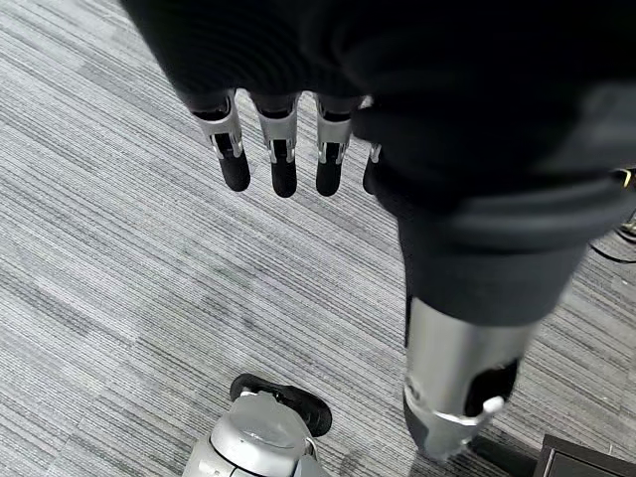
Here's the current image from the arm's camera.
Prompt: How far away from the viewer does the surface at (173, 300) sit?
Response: Estimated at 57.5 centimetres.

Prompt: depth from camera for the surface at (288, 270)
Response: It's roughly 61.5 centimetres from the lens.

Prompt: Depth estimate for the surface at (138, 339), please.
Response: Its depth is about 55.3 centimetres.

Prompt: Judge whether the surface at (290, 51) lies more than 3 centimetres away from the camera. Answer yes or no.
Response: yes

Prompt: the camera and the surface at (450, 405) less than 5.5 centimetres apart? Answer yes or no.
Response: no

